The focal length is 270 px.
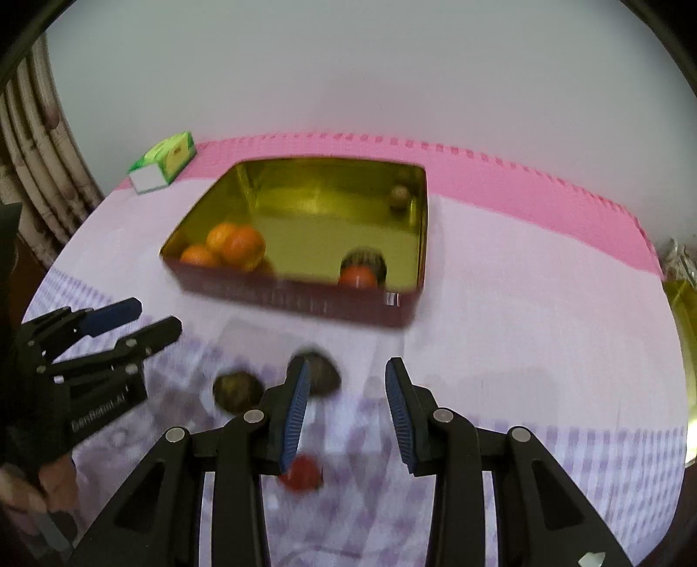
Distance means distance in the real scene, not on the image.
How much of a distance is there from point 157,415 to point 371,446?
0.582 ft

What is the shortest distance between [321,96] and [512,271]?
40.6 cm

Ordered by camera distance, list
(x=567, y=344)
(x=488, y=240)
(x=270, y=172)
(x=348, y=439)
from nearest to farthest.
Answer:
1. (x=348, y=439)
2. (x=567, y=344)
3. (x=488, y=240)
4. (x=270, y=172)

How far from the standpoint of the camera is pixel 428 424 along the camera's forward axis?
7.5 centimetres

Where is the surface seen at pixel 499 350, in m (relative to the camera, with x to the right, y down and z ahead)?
(0.123, 0.043, 0.189)

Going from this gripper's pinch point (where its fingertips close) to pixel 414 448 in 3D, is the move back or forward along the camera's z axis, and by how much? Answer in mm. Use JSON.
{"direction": "back", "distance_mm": 61}

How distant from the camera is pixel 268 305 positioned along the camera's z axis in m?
0.216

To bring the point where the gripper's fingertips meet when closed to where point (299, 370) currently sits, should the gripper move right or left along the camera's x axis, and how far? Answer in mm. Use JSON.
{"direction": "left", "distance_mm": 21}

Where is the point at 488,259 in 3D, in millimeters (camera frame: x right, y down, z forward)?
(142, -37, 242)

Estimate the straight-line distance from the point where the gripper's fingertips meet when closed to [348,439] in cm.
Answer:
6.7

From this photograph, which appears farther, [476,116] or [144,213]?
[144,213]

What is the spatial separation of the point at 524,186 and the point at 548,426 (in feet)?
1.105

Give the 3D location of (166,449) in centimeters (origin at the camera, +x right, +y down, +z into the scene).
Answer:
(-5.3, 4.5, 5.6)

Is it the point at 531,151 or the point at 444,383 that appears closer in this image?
the point at 444,383

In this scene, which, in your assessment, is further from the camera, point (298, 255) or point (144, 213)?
point (144, 213)

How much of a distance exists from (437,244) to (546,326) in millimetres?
136

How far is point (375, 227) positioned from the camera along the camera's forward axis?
10.82 inches

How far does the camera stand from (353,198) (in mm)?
307

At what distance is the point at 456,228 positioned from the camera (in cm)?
27.0

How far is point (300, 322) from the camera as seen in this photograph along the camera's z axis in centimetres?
21.5

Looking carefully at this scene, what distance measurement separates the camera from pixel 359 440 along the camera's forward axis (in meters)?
0.160

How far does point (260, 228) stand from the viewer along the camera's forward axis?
0.287 metres

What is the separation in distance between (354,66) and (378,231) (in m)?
0.302

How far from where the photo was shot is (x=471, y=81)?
0.276 meters

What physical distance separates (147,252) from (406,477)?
0.380 metres

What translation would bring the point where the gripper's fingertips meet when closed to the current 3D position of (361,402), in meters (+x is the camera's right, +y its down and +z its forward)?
(0.009, 0.037, 0.046)

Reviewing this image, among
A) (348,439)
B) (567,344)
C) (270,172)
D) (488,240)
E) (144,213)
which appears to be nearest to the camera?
(348,439)
